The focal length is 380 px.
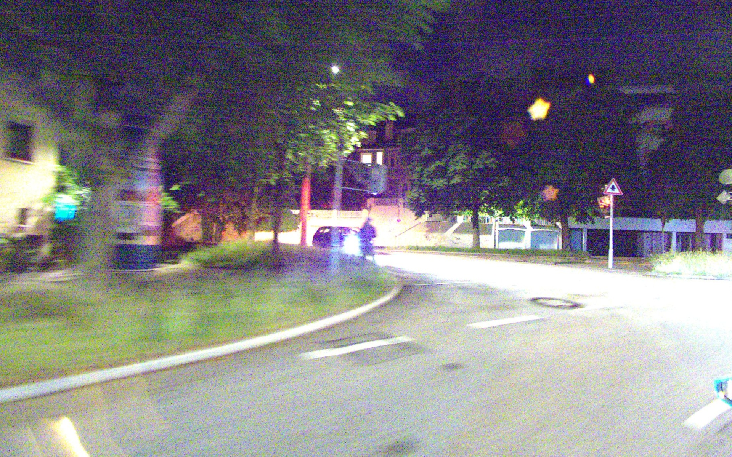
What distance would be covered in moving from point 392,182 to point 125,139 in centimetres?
3800

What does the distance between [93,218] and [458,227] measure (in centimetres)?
3389

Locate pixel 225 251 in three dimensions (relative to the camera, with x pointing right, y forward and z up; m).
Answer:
(-5.51, 14.39, -0.77)

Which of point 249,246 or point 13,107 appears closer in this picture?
point 13,107

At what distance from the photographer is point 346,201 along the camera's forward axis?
1545 inches

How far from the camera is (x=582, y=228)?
1383 inches

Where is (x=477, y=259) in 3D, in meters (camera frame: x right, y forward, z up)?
(5.23, 18.03, -1.33)

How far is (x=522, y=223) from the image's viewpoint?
36.0 m

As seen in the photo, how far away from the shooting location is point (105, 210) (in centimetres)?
584

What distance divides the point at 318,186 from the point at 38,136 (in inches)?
1092

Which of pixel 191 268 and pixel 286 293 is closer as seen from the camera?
pixel 286 293

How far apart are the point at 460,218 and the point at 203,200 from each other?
2399 centimetres

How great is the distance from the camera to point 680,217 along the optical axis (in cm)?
3371

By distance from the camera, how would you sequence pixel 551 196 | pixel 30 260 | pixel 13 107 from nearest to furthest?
pixel 30 260, pixel 13 107, pixel 551 196

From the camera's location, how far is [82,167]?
217 inches

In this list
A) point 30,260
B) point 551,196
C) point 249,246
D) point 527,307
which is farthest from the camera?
point 551,196

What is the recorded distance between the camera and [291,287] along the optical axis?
22.6 ft

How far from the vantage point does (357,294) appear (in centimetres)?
752

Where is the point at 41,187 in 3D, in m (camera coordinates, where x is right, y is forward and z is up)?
(-11.22, 12.87, 1.44)

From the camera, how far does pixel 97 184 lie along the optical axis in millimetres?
5645

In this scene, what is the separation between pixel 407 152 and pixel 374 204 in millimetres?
11817

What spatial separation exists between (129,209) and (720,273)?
65.0 feet

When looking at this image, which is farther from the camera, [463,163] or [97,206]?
[463,163]
